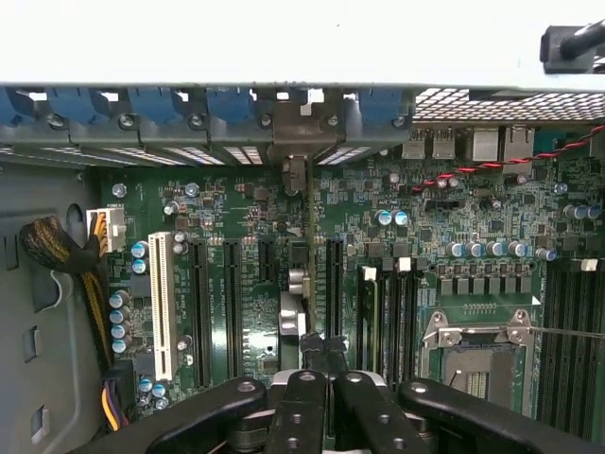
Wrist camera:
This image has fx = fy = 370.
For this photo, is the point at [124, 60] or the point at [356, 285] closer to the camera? The point at [124, 60]
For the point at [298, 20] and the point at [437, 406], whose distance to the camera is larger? The point at [437, 406]
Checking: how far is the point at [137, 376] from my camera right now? 22.4 centimetres
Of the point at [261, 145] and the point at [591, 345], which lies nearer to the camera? The point at [261, 145]
